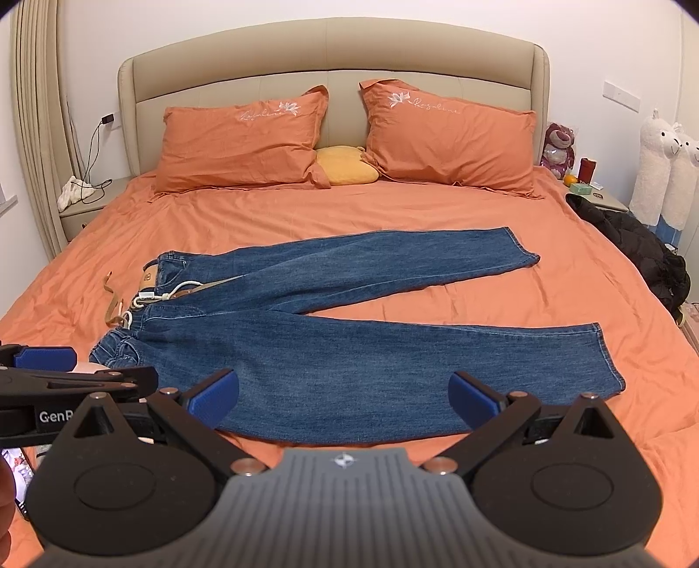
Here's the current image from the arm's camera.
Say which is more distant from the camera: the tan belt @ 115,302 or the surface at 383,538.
The tan belt @ 115,302.
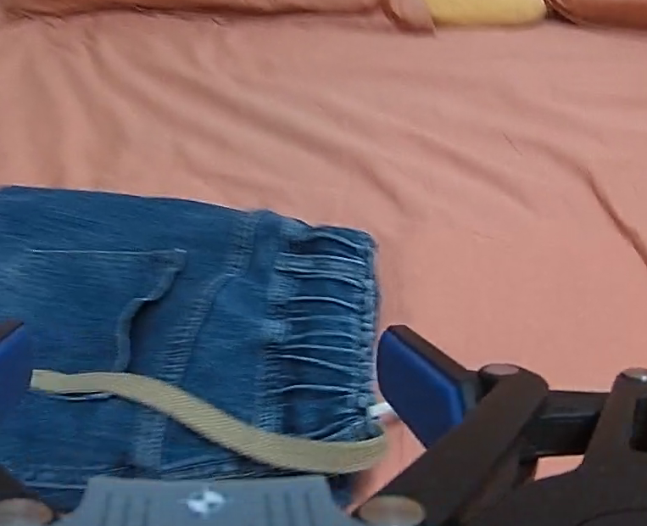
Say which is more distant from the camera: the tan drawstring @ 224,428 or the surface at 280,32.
The surface at 280,32.
